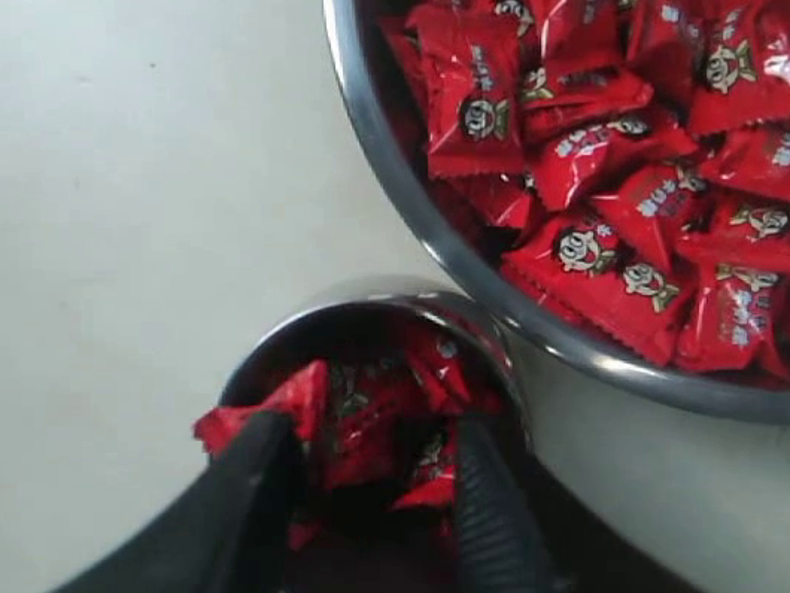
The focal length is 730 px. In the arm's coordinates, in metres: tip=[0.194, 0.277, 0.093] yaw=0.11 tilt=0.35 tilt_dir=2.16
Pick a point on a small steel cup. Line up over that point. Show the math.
Small steel cup: at (343, 303)
Spot straight below the gripper: (412, 384)
Error right in the image ≈ -0.011 m
Error up in the image ≈ 0.023 m
Image right, in the arm's axes = (cos(yaw), sin(yaw)) = (cos(0.11), sin(0.11)) = (0.994, 0.110)
Image up, in the arm's axes = (-sin(yaw), cos(yaw)) = (-0.110, 0.994)
Move = error right × image right + error up × image up = -0.011 × (0.994, 0.110) + 0.023 × (-0.110, 0.994) = (-0.013, 0.022) m
New position = tip + move = (0.194, 0.277) + (-0.013, 0.022) = (0.181, 0.299) m
Length of the move = √((-0.013)² + 0.022²) = 0.026 m
Already lined up (within 0.02 m)? 0.026 ≥ 0.02, so no
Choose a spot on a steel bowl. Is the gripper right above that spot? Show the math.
Steel bowl: at (395, 194)
Spot straight below the gripper: (412, 384)
Error right in the image ≈ -0.006 m
Error up in the image ≈ 0.047 m
Image right, in the arm's axes = (cos(yaw), sin(yaw)) = (cos(0.11), sin(0.11)) = (0.994, 0.110)
Image up, in the arm's axes = (-sin(yaw), cos(yaw)) = (-0.110, 0.994)
Move = error right × image right + error up × image up = -0.006 × (0.994, 0.110) + 0.047 × (-0.110, 0.994) = (-0.011, 0.046) m
New position = tip + move = (0.194, 0.277) + (-0.011, 0.046) = (0.183, 0.323) m
Length of the move = √((-0.011)² + 0.046²) = 0.047 m
Lined up (within 0.02 m)? 0.047 ≥ 0.02, so no
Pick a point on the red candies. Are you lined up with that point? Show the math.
Red candies: at (619, 119)
Spot straight below the gripper: (412, 384)
Error right in the image ≈ 0.052 m
Error up in the image ≈ 0.069 m
Image right, in the arm's axes = (cos(yaw), sin(yaw)) = (cos(0.11), sin(0.11)) = (0.994, 0.110)
Image up, in the arm's axes = (-sin(yaw), cos(yaw)) = (-0.110, 0.994)
Move = error right × image right + error up × image up = 0.052 × (0.994, 0.110) + 0.069 × (-0.110, 0.994) = (0.044, 0.074) m
New position = tip + move = (0.194, 0.277) + (0.044, 0.074) = (0.238, 0.351) m
Length of the move = √(0.044² + 0.074²) = 0.086 m
Lined up (within 0.02 m)? 0.086 ≥ 0.02, so no
